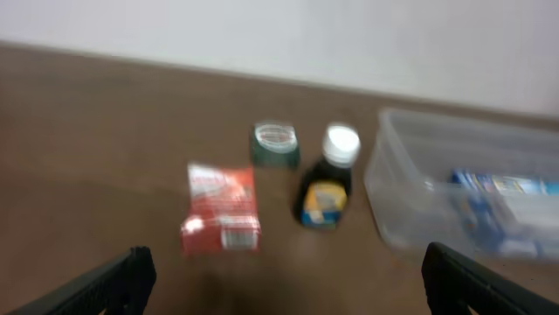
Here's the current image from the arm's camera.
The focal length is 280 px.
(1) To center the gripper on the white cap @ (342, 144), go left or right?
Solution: right
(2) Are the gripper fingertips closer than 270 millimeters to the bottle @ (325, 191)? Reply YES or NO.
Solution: YES
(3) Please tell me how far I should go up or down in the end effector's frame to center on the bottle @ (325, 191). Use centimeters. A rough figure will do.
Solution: down: 7 centimeters
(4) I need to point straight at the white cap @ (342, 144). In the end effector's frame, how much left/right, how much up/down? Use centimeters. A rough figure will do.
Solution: right: 5 centimeters; down: 2 centimeters
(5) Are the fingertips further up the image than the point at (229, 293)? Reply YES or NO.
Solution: YES
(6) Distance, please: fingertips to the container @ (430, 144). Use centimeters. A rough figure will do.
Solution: 32 centimeters
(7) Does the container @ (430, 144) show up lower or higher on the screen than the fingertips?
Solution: higher
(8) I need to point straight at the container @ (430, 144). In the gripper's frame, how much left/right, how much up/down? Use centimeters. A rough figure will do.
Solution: right: 19 centimeters; down: 7 centimeters
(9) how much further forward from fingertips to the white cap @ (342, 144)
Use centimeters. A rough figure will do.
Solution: 15 centimeters
